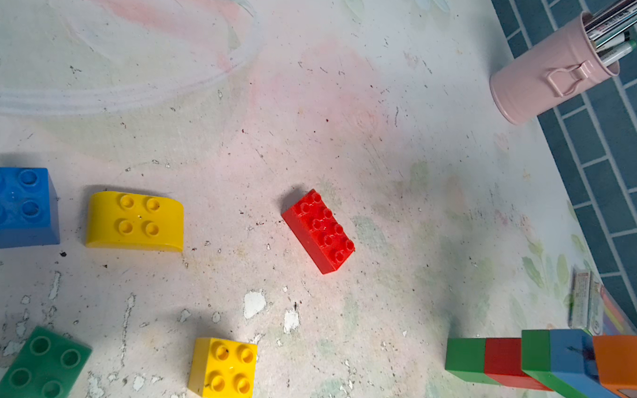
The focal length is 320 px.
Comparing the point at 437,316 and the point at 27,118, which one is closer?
the point at 27,118

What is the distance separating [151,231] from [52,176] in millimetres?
74

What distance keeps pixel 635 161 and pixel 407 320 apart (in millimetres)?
560

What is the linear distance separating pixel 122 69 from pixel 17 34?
69 millimetres

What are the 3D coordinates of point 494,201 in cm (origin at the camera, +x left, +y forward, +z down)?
(-23.6, 48.6, 0.8)

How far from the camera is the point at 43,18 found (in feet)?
0.716

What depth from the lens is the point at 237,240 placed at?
0.806ft

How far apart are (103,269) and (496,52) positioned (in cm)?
70.6

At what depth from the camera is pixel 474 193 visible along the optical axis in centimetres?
46.3

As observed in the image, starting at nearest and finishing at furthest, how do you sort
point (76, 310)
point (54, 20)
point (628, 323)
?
point (76, 310) < point (54, 20) < point (628, 323)

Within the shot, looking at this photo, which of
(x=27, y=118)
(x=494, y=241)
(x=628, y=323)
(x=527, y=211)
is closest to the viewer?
(x=27, y=118)

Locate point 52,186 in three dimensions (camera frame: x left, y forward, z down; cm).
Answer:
(17.4, 18.3, -0.8)

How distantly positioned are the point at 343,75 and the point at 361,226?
0.169 metres

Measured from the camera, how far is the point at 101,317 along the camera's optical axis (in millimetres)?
175

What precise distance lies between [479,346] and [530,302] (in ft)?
0.623

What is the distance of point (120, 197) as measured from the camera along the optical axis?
0.188m

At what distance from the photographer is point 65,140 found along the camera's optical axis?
198 millimetres

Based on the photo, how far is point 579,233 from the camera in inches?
24.15

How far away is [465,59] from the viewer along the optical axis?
22.63 inches

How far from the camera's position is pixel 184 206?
230mm

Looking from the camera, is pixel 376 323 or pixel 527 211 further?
pixel 527 211

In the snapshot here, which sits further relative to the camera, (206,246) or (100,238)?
(206,246)

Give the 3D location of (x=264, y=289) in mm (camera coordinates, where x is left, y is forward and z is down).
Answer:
(44, 245, 69)
